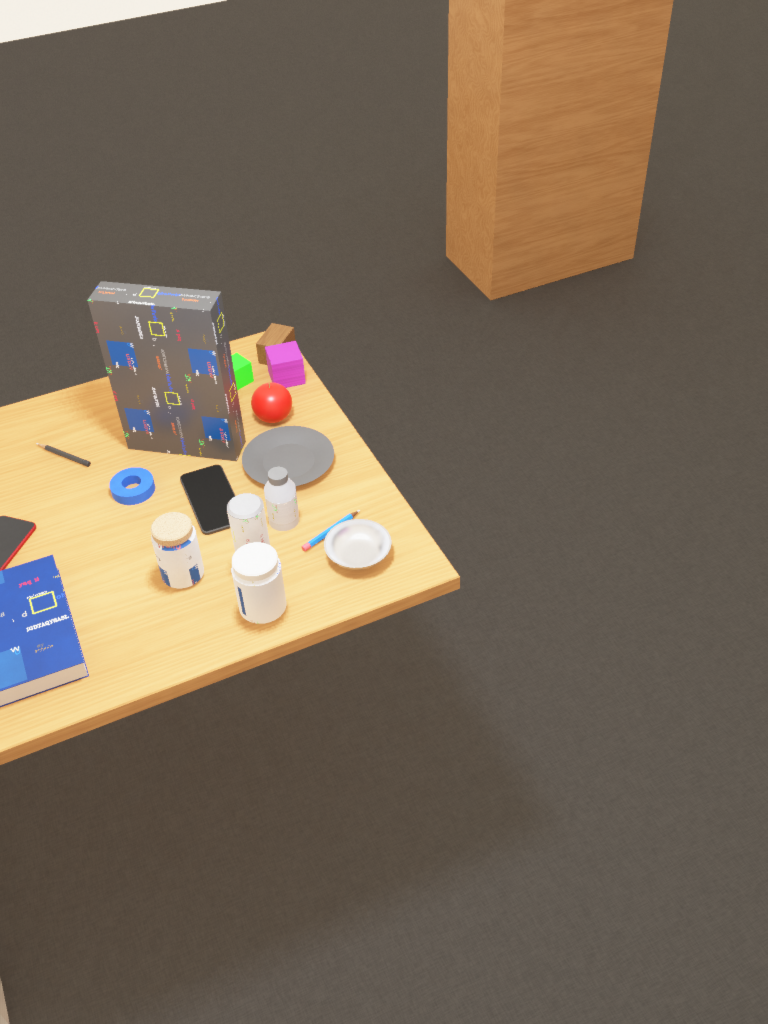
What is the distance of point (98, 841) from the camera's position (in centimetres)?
204.5

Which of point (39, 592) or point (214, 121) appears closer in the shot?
point (39, 592)

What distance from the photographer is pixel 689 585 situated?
247.2 cm

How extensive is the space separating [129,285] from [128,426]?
0.257 m

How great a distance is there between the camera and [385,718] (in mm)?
2230

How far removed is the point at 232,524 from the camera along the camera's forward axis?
58.32 inches

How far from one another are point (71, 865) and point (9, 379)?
1672 mm

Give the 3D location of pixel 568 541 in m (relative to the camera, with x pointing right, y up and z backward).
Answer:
(0.465, -0.074, -2.588)

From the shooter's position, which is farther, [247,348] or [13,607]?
[247,348]

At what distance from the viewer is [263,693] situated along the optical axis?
2.287m

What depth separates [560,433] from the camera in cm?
288.7

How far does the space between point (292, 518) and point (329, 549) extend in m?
0.087

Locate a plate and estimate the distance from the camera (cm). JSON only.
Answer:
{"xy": [289, 453], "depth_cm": 175.2}

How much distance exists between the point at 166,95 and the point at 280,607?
3.840 metres

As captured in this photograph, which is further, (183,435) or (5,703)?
(183,435)

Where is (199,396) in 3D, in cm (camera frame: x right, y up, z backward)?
(-29.8, 18.7, -166.0)

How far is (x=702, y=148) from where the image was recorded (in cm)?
410.2

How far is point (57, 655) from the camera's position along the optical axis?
1.421 m
